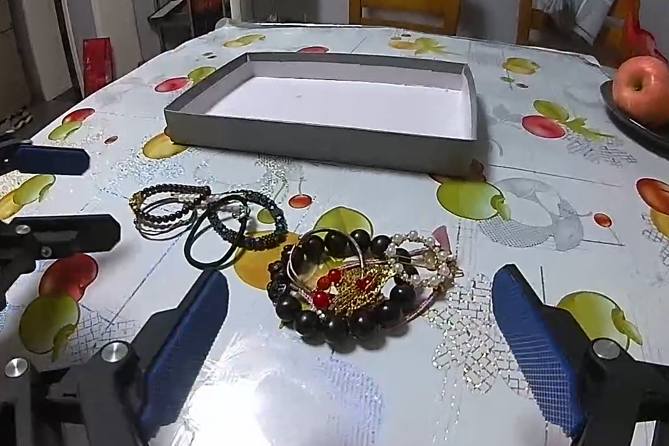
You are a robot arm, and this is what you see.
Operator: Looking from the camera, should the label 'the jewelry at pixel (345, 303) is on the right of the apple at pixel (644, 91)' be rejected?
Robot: yes
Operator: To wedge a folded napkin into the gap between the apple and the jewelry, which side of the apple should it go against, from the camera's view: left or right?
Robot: left
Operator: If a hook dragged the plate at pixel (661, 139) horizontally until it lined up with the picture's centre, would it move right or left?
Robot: left
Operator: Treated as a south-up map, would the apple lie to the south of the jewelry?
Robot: yes
